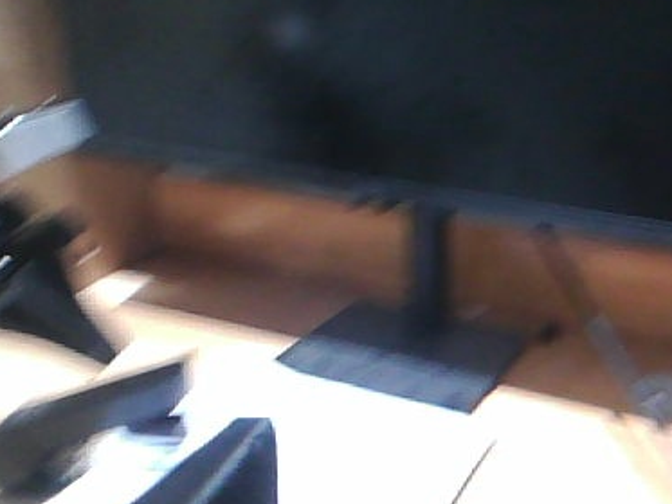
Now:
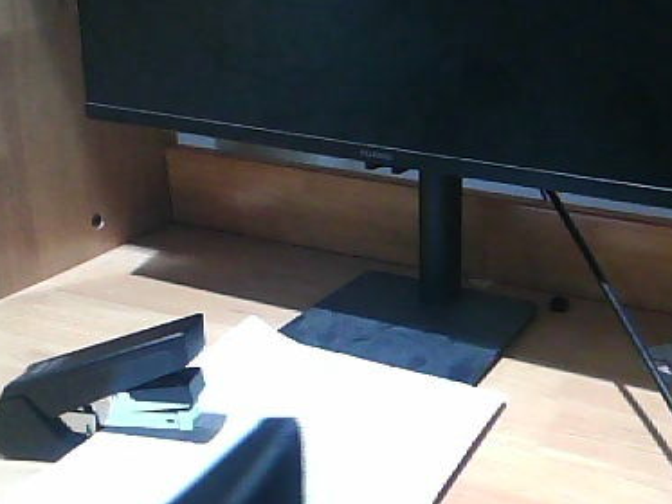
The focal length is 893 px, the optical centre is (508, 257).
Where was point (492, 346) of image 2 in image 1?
[487, 374]
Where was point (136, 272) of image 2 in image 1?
[131, 298]
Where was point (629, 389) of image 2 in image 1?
[626, 417]
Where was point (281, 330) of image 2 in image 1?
[278, 358]
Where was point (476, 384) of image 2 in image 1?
[471, 412]
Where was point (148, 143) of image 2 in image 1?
[139, 172]
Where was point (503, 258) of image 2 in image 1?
[497, 285]
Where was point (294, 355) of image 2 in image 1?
[291, 386]
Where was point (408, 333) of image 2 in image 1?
[402, 363]
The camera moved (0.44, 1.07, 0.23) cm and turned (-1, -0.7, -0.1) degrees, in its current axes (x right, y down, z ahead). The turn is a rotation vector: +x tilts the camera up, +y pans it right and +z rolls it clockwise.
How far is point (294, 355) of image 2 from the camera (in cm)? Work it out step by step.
Match in image 1: (291, 386)
Lens distortion: small
Corrected for the turn = (291, 386) rotated by (1, 0.7, 0.1) degrees = (303, 369)
Parallax in y = 369 − 355 = 14 px
Pixels from centre = 369 − 257 = 112 px
Depth = (focal length × move down − pixels from centre × move ahead) / parallax = (893 × 1.07 − 112 × 0.23) / 14 = (955.51 − 25.76) / 14 = 929.75 / 14 = 66.4 cm
